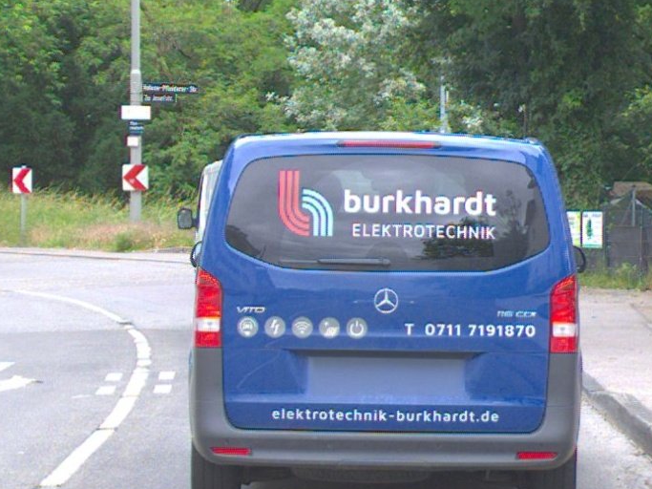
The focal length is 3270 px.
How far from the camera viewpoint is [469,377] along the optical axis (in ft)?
47.4

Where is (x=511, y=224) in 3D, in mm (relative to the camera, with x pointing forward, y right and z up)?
(14893, 843, 90)

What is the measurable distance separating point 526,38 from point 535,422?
3225cm

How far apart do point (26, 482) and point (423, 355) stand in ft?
11.6

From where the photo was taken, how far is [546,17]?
159ft

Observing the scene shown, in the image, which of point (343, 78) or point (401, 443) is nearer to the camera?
point (401, 443)

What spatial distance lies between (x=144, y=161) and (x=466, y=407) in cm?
4947

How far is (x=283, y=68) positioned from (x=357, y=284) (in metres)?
60.1

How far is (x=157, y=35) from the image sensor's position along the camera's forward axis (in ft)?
234

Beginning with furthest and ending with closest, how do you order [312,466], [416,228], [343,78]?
[343,78] > [416,228] > [312,466]

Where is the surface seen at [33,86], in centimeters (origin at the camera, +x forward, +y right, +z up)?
(7468, -663, 357)

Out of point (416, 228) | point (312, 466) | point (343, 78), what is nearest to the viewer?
point (312, 466)

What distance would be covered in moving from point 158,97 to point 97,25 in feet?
7.84

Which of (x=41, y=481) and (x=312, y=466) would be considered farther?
(x=41, y=481)

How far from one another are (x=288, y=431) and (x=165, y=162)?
1956 inches

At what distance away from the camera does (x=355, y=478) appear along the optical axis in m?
14.7

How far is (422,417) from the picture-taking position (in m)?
14.6

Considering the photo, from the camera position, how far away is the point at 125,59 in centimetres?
7147

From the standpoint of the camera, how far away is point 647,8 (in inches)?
1852

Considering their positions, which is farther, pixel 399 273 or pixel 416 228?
pixel 416 228

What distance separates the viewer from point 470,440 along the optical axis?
576 inches

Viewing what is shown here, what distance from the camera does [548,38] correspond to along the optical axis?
4695 cm

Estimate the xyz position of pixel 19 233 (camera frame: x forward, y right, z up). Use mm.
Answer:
(66604, -6219, 231)
